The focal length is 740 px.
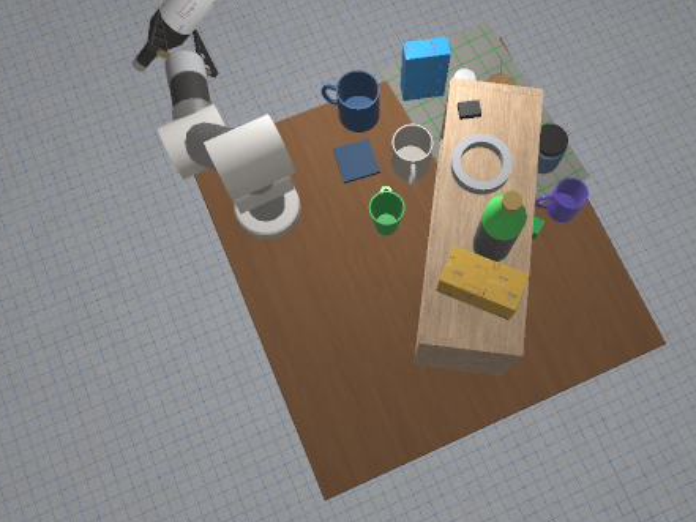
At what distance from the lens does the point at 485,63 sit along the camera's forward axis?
164.9 cm

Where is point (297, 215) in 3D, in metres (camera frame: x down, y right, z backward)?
(-0.094, -0.102, -1.539)

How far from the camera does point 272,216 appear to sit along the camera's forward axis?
4.951ft

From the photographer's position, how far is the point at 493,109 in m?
1.349

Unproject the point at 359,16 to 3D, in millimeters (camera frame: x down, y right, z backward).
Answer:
(-813, 38, -2489)

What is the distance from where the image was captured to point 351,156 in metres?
1.588

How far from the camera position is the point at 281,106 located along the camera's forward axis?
7.891ft

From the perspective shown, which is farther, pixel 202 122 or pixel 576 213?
pixel 576 213

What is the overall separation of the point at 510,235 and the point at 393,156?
18.09 inches

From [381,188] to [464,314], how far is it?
0.415 meters

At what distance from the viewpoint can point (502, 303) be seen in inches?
46.10

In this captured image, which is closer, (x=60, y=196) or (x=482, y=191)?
(x=482, y=191)

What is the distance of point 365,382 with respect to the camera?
1.461 metres

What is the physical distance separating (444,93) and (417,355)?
1.998ft

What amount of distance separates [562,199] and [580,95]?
973 mm

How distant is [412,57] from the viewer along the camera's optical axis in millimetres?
1470
